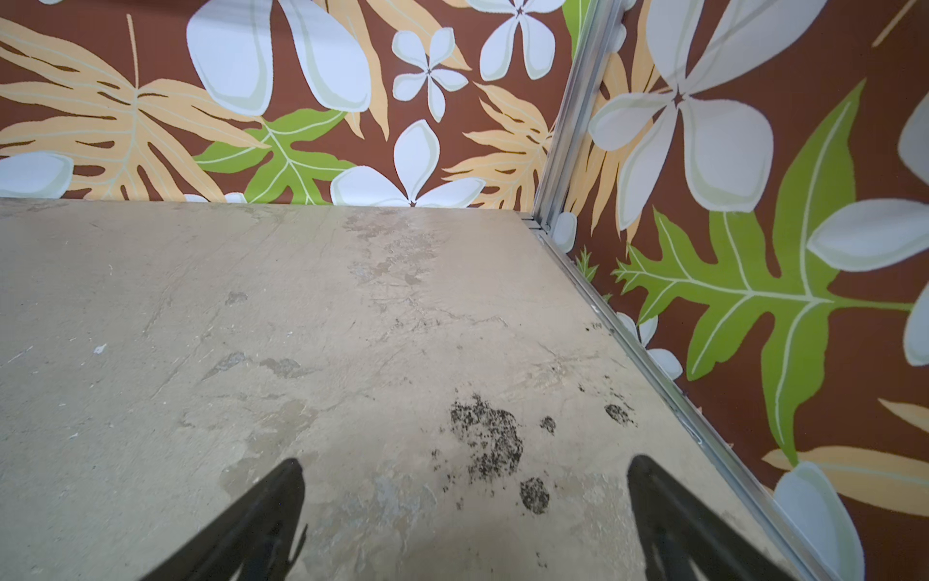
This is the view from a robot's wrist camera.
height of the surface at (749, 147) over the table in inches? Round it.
6 in.
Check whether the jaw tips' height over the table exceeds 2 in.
Yes.
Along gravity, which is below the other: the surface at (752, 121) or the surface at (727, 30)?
The surface at (752, 121).
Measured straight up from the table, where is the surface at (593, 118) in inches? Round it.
5 in.
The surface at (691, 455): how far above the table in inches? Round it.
0 in.
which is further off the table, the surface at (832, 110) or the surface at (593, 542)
The surface at (832, 110).
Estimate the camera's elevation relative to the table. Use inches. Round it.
8 in.
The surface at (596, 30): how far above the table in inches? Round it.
9 in.
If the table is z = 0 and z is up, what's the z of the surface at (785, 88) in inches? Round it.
8 in.
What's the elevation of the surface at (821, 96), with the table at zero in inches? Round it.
8 in.
